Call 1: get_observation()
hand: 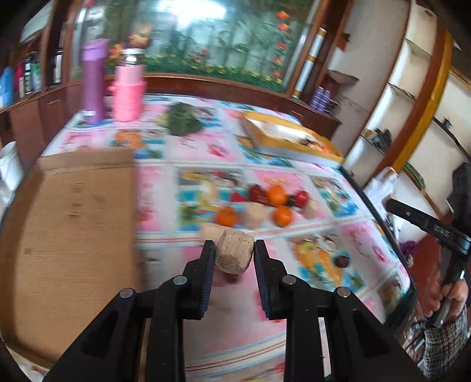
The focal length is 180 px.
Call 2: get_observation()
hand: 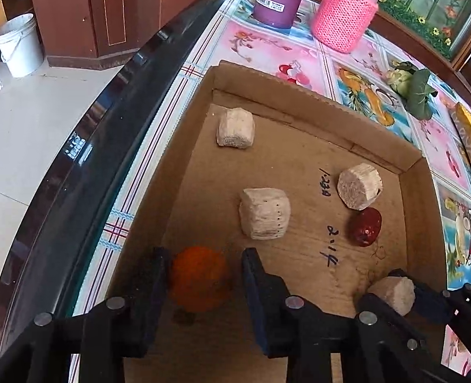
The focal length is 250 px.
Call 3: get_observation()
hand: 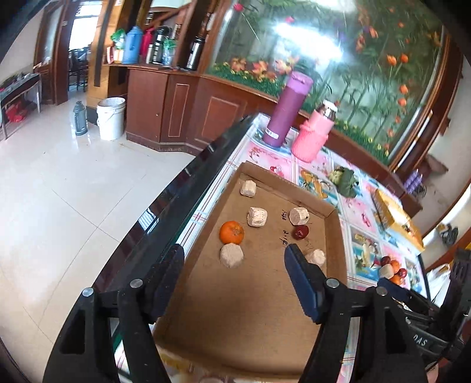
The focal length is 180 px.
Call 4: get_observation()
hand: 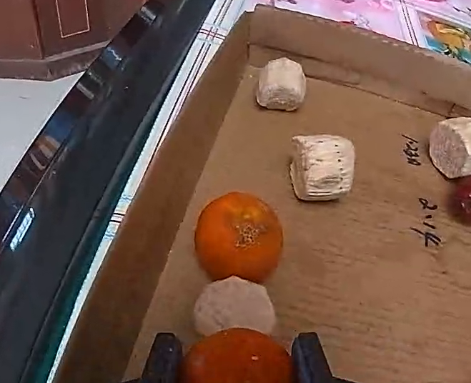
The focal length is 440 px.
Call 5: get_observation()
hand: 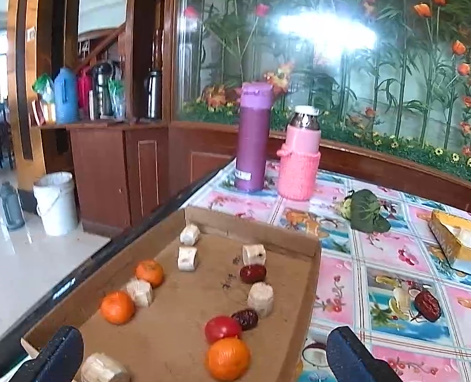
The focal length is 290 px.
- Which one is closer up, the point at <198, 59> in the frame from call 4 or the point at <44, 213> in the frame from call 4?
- The point at <44, 213> in the frame from call 4
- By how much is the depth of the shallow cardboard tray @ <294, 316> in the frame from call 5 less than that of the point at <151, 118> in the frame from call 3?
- 102 cm
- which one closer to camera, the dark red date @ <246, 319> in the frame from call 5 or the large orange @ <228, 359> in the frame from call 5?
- The large orange
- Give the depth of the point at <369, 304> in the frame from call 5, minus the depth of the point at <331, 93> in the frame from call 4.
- 7 cm
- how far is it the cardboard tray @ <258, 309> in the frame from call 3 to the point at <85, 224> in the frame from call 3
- 116 cm
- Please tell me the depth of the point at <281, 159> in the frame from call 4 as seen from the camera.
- 20 cm
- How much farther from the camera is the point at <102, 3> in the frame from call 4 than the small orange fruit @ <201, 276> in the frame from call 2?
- 126 cm
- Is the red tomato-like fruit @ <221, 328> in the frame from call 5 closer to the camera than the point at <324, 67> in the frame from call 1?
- Yes
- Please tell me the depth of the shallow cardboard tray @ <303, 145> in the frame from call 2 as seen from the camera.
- 19 cm
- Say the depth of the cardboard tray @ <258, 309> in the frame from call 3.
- 18 cm
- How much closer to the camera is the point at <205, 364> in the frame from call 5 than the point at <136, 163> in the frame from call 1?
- 6 cm
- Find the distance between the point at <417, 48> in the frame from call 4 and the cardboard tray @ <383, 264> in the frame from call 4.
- 13 cm
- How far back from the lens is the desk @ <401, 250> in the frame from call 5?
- 44 cm
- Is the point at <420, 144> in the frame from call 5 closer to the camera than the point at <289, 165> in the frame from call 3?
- No
